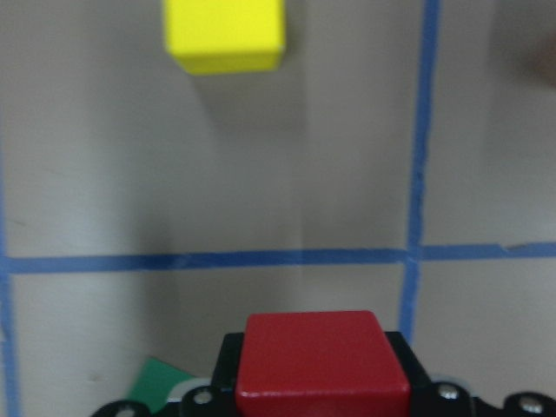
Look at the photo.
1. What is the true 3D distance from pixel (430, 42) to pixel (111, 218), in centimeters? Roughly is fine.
Somewhere around 20 centimeters.
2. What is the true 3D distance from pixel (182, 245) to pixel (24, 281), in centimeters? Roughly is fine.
Somewhere around 9 centimeters.
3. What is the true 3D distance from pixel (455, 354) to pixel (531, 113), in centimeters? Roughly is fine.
Somewhere around 14 centimeters.
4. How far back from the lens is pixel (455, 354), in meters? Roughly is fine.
It's roughly 0.24 meters from the lens.
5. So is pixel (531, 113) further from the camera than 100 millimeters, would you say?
yes
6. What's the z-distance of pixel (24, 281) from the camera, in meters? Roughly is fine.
Approximately 0.23 meters.
